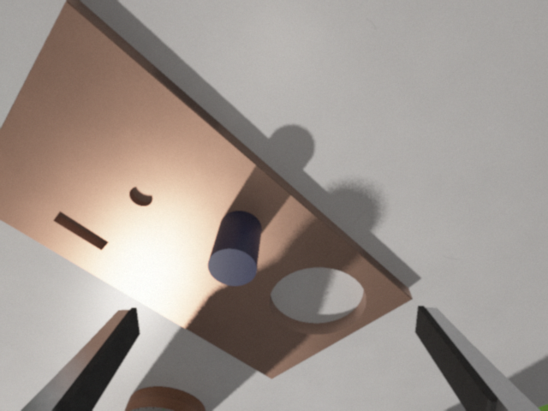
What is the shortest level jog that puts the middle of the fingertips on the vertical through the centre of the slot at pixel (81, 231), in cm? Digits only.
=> 10
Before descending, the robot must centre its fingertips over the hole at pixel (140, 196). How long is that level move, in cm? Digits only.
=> 6
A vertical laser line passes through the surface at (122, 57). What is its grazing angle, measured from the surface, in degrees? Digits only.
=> 89
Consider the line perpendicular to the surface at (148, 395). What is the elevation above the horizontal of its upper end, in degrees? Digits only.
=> 0
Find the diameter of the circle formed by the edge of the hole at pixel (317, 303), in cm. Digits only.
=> 5
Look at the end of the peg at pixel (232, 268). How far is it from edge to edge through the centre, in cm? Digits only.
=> 2
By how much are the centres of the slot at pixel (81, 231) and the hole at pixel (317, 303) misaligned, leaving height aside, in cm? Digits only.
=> 13
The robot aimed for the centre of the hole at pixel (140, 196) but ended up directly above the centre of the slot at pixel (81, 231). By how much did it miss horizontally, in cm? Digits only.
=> 4
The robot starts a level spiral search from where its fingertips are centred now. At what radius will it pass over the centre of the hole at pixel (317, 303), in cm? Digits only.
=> 7
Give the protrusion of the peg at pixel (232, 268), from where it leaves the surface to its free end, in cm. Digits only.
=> 3
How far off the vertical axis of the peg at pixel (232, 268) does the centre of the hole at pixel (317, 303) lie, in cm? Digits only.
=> 6
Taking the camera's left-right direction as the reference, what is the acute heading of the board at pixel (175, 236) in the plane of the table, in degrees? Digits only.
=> 43
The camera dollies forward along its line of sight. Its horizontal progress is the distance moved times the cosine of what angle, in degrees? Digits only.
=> 58
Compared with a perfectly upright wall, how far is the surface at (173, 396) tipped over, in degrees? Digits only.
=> 0
